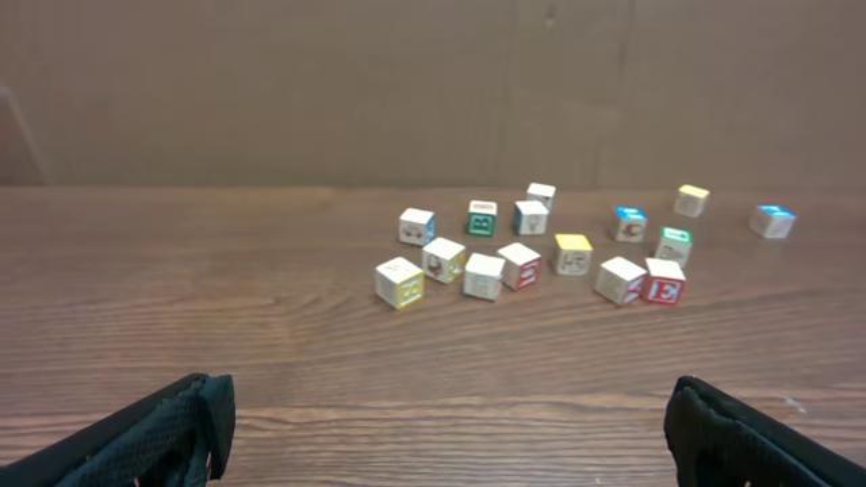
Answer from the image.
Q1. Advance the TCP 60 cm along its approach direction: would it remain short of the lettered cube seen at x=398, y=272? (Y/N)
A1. N

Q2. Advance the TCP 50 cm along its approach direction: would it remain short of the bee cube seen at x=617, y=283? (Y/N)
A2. N

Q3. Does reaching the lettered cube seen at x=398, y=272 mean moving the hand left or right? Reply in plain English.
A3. To reach the lettered cube seen at x=398, y=272, the hand has to go left.

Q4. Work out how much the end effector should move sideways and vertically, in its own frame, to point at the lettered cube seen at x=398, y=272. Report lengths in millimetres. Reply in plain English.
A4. To center the lettered cube seen at x=398, y=272 on the tool axis, the gripper moves 31 mm to the left and 118 mm down.

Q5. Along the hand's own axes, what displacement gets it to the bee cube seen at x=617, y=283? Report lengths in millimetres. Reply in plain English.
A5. Using the gripper's own axes, the move from the fingertips to the bee cube seen at x=617, y=283 is 166 mm to the right, 134 mm down and 271 mm forward.

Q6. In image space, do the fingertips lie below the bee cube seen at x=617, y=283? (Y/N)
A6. Y.

